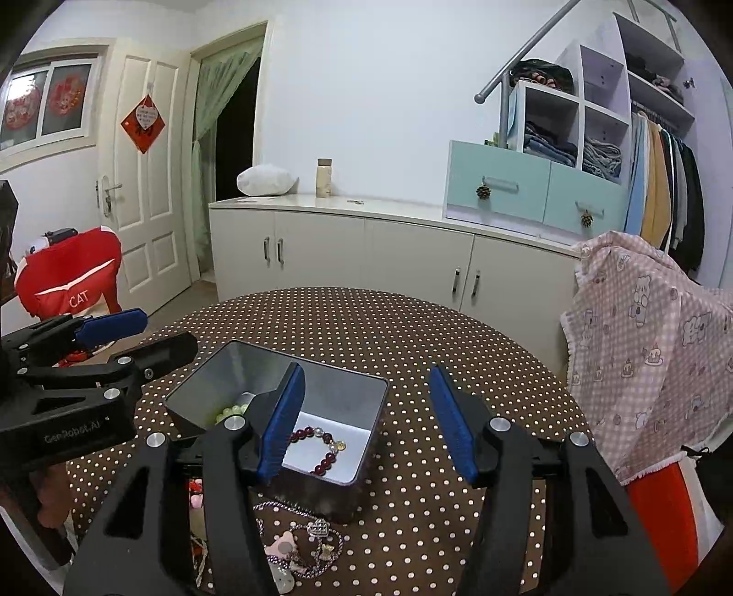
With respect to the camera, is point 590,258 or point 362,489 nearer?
point 362,489

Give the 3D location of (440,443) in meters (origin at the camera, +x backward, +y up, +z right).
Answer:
(-0.220, -0.126, 0.066)

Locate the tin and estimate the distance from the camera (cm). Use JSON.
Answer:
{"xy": [229, 367], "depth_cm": 22.7}

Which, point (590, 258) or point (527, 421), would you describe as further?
point (590, 258)

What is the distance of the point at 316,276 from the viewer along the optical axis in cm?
109.5

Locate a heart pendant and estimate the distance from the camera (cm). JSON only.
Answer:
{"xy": [316, 527], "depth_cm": 13.9}

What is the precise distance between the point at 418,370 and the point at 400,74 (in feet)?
4.60

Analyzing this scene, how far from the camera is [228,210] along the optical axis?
3.607ft

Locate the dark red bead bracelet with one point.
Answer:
(321, 447)

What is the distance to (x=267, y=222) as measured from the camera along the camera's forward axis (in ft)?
3.50

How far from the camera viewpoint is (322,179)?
1.27 metres

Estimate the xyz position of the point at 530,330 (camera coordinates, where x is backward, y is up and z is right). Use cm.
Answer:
(-91.1, -11.3, 60.3)

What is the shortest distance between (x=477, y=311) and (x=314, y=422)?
844 millimetres

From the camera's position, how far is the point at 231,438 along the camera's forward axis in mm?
66

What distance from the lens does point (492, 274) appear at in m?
0.89

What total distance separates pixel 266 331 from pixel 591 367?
0.93m

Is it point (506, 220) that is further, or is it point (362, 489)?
point (506, 220)

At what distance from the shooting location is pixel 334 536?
140mm

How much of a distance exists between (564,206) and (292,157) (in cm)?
135.8

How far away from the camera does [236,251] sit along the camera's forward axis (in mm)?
1175
